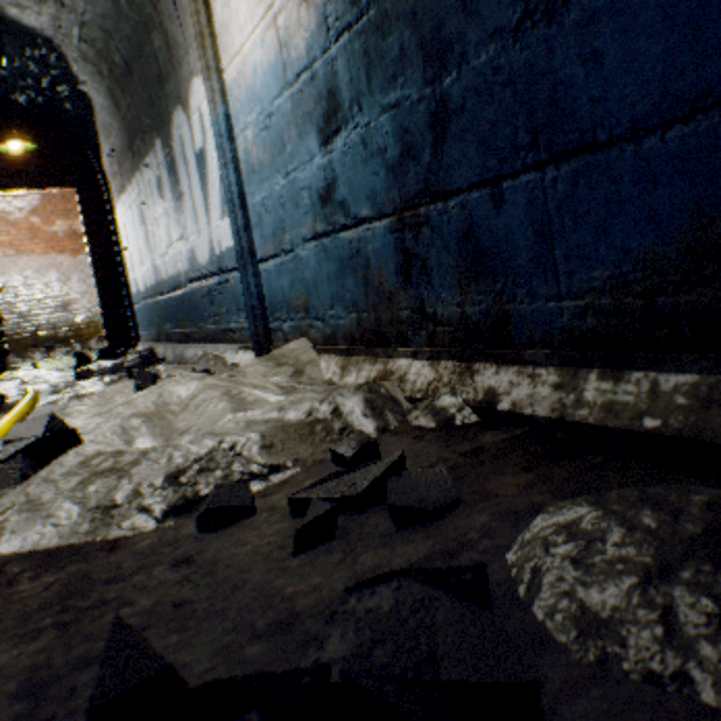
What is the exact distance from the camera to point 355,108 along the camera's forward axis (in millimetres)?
2244

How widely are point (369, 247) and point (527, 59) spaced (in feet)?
3.35

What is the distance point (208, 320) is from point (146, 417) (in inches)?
106

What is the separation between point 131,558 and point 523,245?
108cm

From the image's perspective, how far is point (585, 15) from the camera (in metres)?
1.27

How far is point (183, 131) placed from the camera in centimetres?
445

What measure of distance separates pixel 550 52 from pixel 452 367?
0.92m

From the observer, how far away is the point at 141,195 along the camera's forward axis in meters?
6.29

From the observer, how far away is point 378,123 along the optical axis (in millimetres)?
2124

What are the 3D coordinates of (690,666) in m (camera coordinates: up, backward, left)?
(-0.28, -0.60, -0.31)

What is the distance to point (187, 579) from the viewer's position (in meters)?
1.10

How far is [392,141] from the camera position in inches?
81.3

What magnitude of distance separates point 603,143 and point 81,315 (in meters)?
13.0

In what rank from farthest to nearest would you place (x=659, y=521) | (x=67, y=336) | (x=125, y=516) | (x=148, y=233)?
(x=67, y=336) → (x=148, y=233) → (x=125, y=516) → (x=659, y=521)

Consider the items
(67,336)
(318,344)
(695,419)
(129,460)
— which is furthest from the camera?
(67,336)

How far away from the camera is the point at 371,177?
2.24m

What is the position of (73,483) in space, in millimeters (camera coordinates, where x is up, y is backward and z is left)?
(-269, -1619, 634)

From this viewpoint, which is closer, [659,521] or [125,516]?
[659,521]

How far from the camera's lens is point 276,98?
2872 mm

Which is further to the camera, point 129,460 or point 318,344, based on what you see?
point 318,344

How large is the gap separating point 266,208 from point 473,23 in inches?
72.6

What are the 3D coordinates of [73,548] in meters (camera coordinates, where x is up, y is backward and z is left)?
(-0.35, -1.38, 0.54)

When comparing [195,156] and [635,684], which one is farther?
[195,156]
